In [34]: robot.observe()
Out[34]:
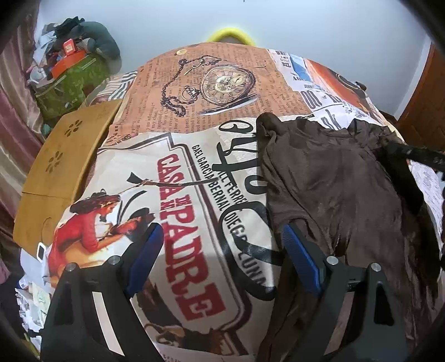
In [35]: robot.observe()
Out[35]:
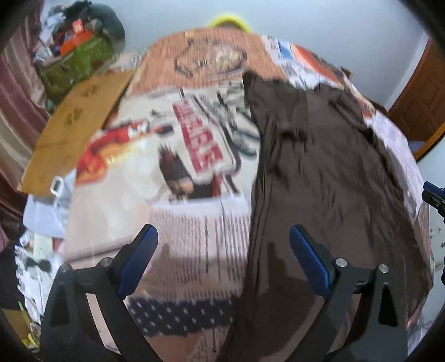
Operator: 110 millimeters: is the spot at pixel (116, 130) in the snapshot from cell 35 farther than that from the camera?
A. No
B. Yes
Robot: B. Yes
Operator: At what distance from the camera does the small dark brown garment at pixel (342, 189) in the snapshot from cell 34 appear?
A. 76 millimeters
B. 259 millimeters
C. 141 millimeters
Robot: C. 141 millimeters
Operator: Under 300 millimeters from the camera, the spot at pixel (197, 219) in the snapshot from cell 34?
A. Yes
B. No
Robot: A. Yes
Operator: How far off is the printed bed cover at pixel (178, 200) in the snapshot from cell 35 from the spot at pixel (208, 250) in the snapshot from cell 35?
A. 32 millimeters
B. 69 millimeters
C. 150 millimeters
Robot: B. 69 millimeters
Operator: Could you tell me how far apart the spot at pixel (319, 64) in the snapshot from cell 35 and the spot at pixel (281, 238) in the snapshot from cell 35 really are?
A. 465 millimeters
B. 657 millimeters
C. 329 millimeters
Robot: B. 657 millimeters
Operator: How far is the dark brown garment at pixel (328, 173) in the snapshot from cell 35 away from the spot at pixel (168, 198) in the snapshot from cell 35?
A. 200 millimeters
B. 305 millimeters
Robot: A. 200 millimeters
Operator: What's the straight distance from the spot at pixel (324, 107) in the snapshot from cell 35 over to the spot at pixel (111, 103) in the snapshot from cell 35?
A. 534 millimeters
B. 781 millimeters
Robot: A. 534 millimeters
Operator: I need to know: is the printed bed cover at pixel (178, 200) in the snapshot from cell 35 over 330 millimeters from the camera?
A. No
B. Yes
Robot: A. No
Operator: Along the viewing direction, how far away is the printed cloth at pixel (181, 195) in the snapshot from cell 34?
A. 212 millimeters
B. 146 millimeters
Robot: A. 212 millimeters
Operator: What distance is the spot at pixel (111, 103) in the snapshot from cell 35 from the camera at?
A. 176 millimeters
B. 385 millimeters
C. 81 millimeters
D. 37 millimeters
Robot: B. 385 millimeters
